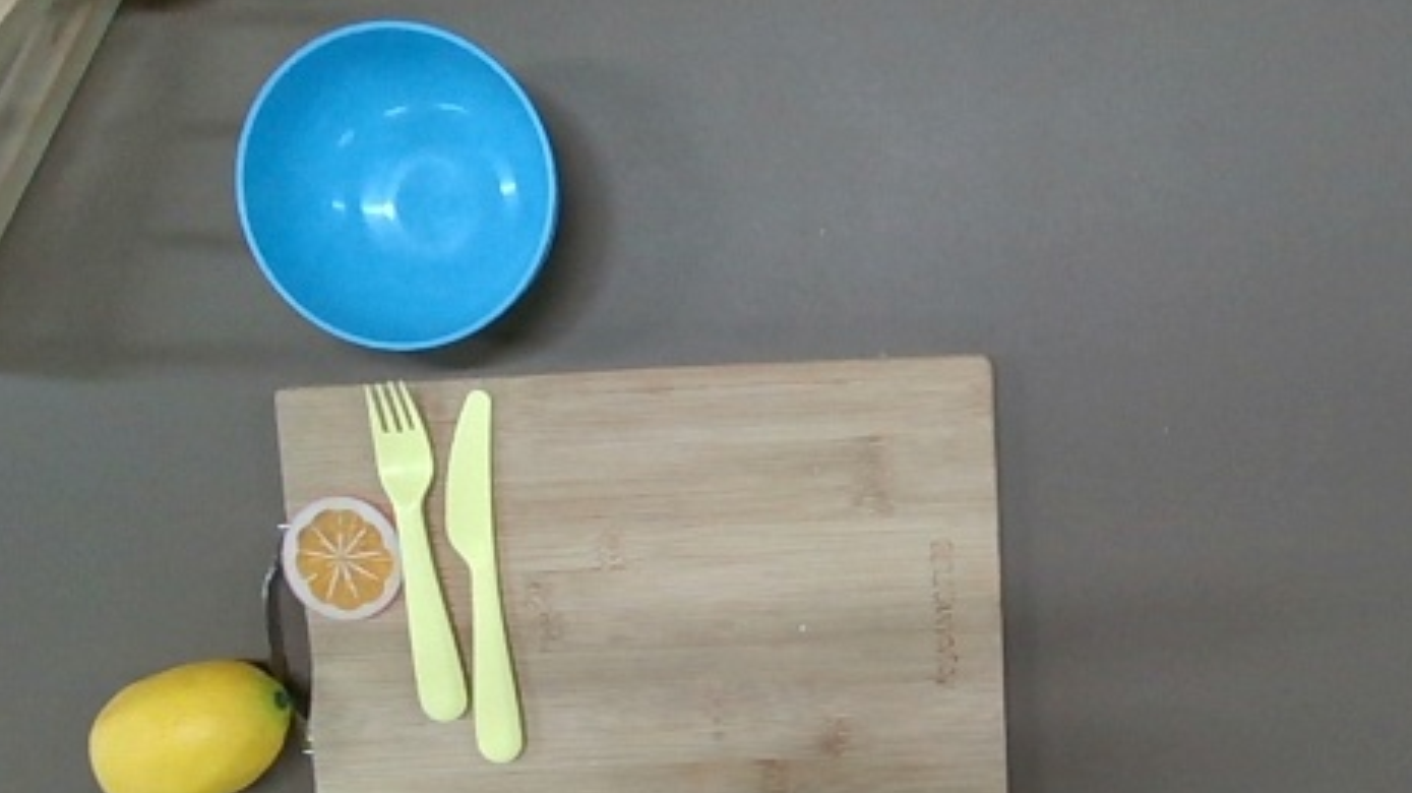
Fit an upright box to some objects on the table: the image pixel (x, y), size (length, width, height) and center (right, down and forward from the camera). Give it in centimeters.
blue bowl: [397, 187]; [13.2, 12.6, 4.9]; [-12.8, -8.9, 55.3] cm

